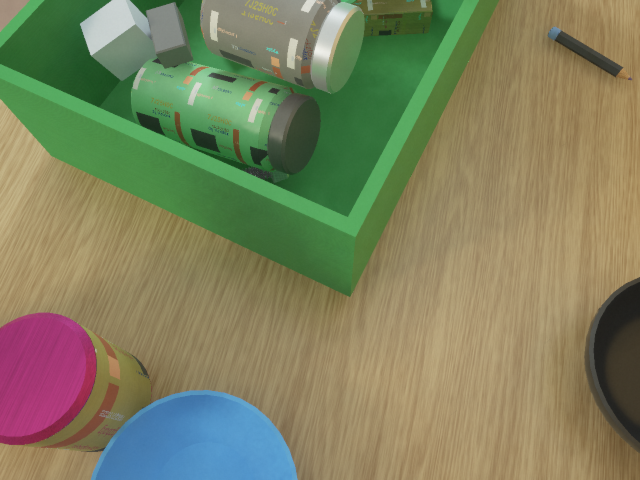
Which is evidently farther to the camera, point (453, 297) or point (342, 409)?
point (453, 297)

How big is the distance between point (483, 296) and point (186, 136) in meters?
0.27

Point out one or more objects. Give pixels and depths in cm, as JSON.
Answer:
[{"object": "can", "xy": [65, 385], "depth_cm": 30.1}]

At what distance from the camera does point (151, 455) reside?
1.240 feet

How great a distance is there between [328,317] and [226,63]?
0.27 m

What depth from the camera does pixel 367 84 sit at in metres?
0.51

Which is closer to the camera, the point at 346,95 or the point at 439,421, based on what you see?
the point at 439,421

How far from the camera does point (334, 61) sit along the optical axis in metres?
0.36

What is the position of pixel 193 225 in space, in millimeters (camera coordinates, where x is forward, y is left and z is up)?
(460, 107, 12)

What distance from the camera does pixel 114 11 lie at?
1.368 feet

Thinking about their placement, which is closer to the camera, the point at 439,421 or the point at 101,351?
the point at 101,351

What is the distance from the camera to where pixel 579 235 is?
1.468 ft

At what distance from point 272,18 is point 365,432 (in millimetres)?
295

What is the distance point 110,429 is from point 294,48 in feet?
0.91

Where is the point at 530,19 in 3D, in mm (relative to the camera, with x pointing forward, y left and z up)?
(541, -210, 220)

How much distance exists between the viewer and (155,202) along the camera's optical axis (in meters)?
0.46

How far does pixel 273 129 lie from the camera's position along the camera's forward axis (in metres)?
0.39

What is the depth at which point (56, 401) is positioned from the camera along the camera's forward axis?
29.8 centimetres
